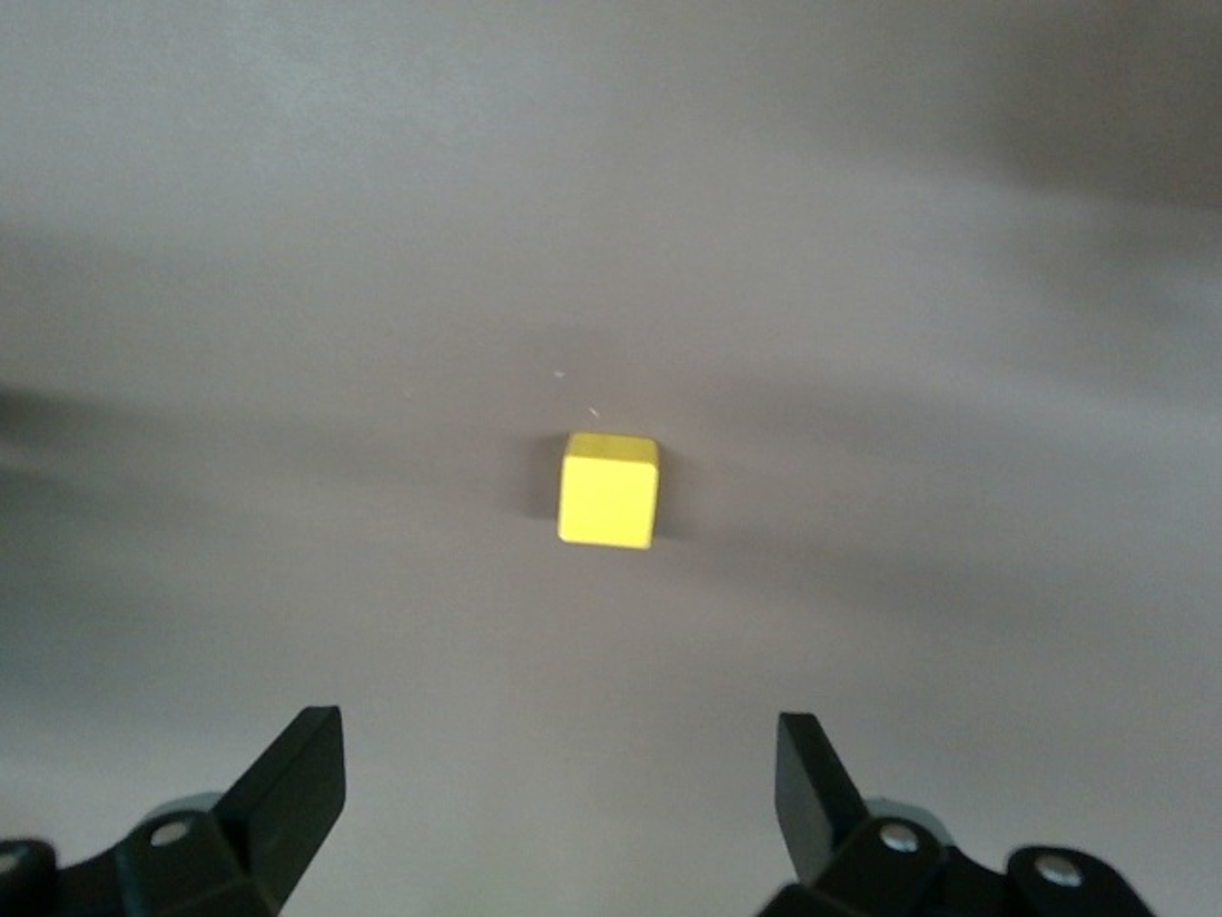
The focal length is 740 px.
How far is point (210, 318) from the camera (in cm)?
41.8
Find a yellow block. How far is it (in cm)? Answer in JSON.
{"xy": [608, 478], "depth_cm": 39.4}
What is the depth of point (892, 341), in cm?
41.1
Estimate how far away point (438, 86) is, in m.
0.376
